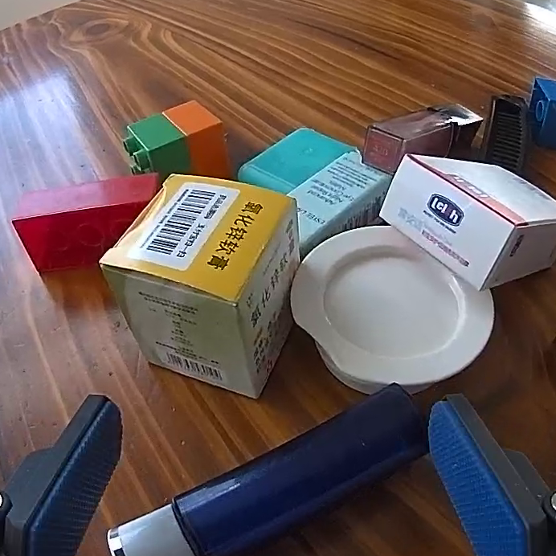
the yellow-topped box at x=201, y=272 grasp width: 5.4 cm
